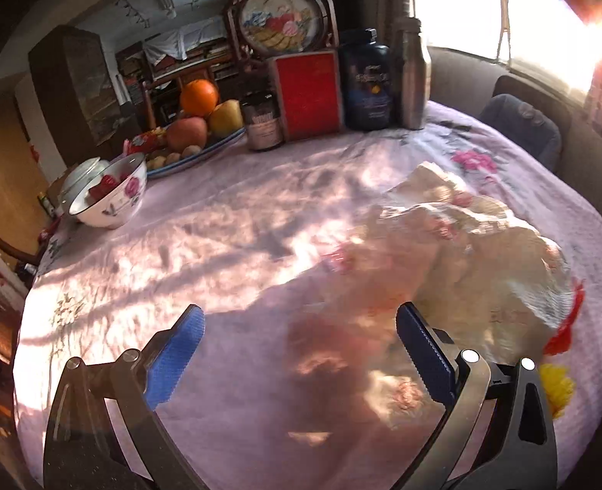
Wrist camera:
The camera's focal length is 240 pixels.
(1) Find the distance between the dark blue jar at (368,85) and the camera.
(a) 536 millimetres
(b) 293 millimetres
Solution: b
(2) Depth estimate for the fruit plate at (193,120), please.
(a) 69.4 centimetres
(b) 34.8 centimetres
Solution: b
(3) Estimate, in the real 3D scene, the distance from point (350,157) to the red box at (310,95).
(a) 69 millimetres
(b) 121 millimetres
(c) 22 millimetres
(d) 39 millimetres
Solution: b
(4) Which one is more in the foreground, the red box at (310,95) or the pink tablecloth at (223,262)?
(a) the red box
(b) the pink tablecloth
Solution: b
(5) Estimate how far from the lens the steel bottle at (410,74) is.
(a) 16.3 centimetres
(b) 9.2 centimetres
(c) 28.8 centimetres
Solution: c
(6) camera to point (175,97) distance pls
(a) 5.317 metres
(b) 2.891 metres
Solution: b
